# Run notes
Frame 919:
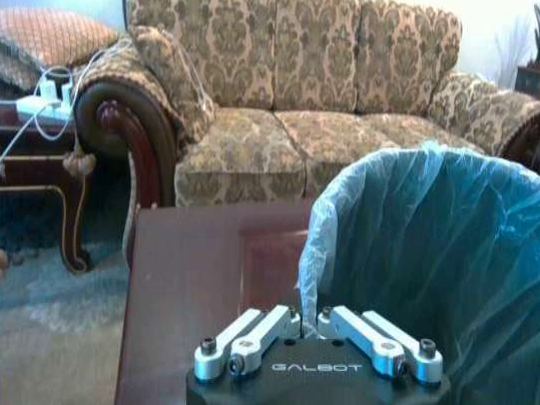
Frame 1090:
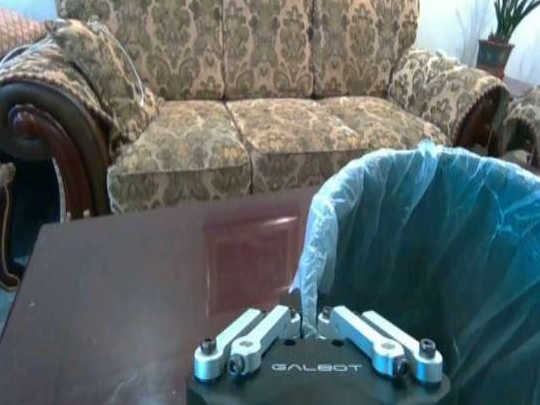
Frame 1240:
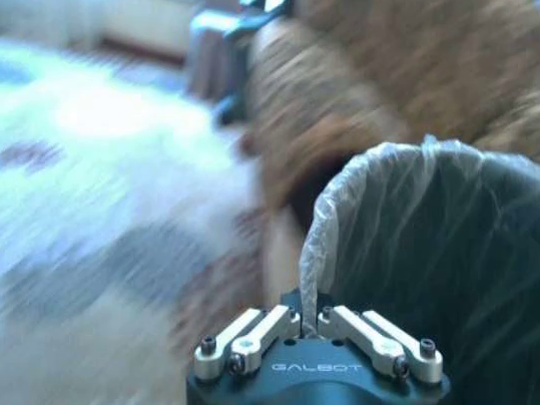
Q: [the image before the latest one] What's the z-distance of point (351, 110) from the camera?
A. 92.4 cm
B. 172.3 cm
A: B
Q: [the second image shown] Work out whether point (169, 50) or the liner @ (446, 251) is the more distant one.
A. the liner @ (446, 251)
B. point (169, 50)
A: B
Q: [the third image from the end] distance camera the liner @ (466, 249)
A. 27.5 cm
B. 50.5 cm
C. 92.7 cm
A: A
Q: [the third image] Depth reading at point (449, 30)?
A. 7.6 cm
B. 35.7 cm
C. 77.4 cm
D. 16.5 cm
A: C
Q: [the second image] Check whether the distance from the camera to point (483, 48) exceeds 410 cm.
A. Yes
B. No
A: B
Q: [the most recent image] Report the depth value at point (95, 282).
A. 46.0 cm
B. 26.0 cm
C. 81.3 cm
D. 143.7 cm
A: C
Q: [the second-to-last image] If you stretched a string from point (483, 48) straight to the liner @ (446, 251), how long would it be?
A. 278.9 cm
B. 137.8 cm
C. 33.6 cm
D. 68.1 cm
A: A
